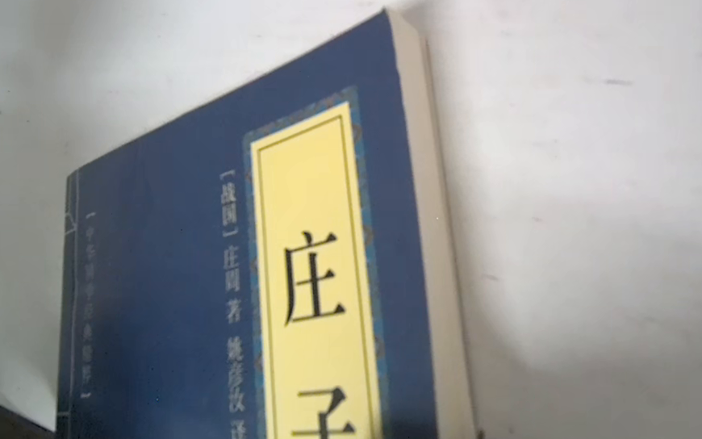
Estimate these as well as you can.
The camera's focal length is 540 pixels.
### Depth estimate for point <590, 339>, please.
0.083 m, roughly.

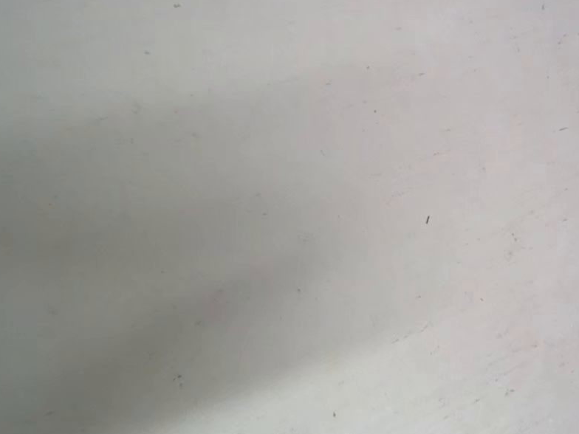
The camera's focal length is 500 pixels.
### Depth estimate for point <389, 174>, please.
0.191 m, roughly.

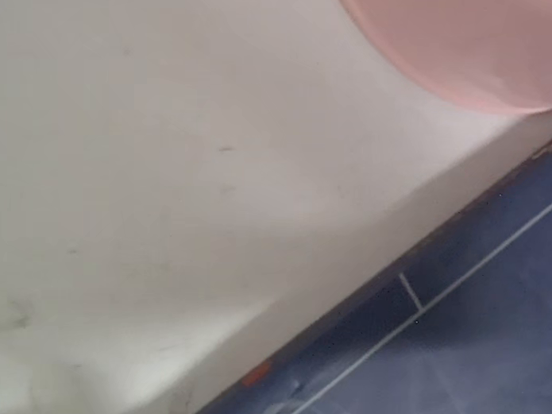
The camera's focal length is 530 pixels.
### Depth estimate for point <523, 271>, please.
0.110 m, roughly.

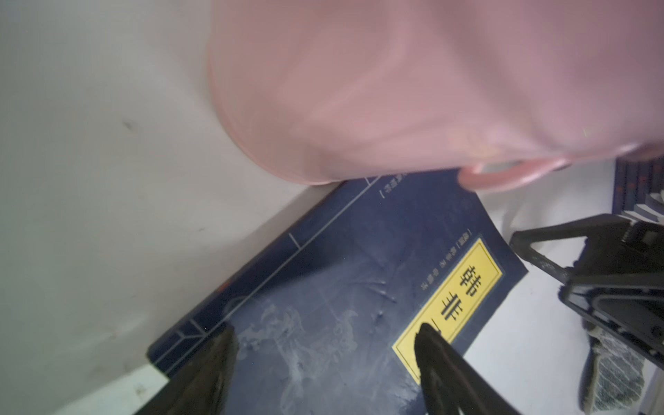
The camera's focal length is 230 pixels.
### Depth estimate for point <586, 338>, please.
0.310 m, roughly.

